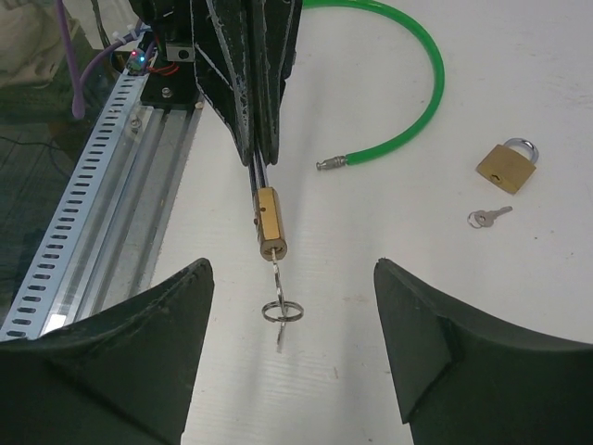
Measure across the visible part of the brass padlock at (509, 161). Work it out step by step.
Real size ≈ 4.6 cm
Edges: (493, 148), (528, 176)
Size in pixels = √((528 − 493)² + (176 − 148)²) = 45 px
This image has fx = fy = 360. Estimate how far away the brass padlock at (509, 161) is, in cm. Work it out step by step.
Distance from the camera = focal length × real size ÷ size in pixels = 360 × 4.6 ÷ 45 = 36.8 cm
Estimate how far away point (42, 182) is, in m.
0.44
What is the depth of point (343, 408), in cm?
29.6
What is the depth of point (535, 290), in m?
0.34
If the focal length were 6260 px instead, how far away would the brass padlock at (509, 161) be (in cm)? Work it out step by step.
Distance from the camera = focal length × real size ÷ size in pixels = 6260 × 4.6 ÷ 45 = 639.9 cm
